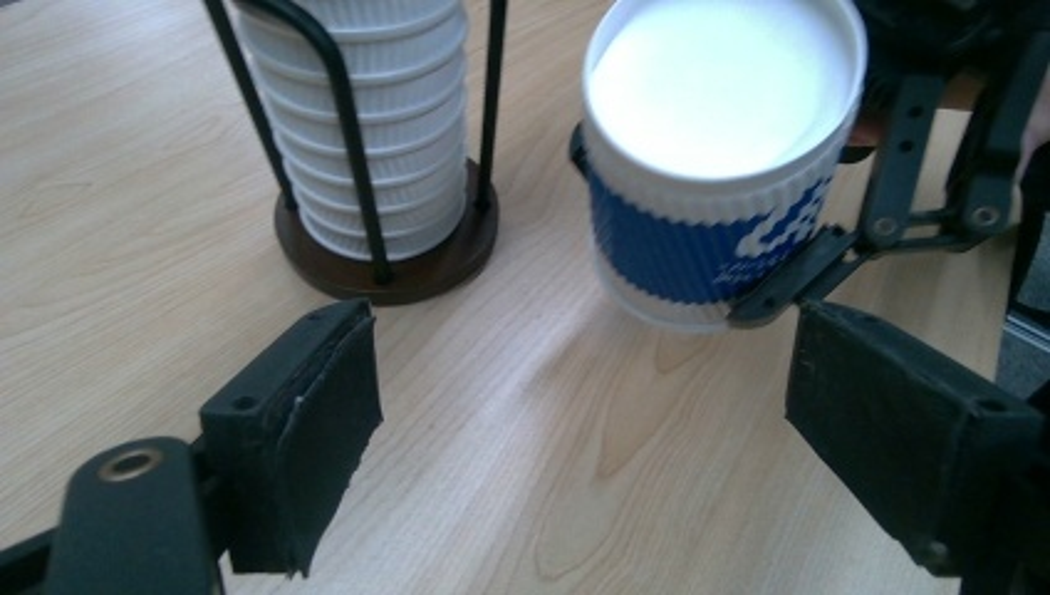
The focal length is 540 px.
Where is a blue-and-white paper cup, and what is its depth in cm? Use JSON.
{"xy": [724, 80], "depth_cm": 12.4}
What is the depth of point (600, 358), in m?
0.24
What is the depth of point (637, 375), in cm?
23.6
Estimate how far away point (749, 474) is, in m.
0.21
